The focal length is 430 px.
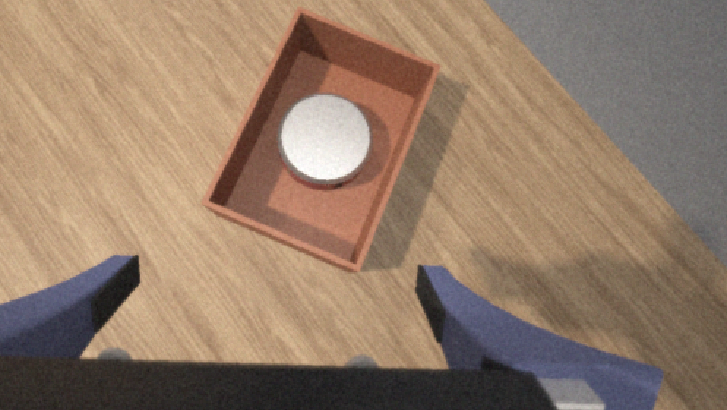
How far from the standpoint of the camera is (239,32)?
1.366 ft

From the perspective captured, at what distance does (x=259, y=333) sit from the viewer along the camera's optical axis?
0.374 meters

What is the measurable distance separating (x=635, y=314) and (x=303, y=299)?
1.009 feet

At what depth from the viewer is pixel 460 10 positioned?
1.498ft

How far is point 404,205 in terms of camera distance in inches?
16.25

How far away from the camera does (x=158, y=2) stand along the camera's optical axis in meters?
0.409

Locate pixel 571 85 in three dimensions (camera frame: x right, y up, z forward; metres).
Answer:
(0.659, 0.383, 1.438)

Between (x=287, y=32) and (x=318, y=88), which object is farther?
(x=318, y=88)

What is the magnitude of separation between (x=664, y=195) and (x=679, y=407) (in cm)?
120.4

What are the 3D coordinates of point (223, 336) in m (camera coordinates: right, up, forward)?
(-0.123, -0.114, 0.369)

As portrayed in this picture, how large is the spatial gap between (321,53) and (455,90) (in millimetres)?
140

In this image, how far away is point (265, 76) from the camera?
344mm

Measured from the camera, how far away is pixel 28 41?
0.383 meters

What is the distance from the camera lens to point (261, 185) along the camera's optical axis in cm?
39.2

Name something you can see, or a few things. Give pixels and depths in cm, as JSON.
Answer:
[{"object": "can", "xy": [325, 141], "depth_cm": 37.2}, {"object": "bin", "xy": [261, 169], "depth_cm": 39.4}]

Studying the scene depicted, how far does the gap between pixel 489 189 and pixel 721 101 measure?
1529 mm
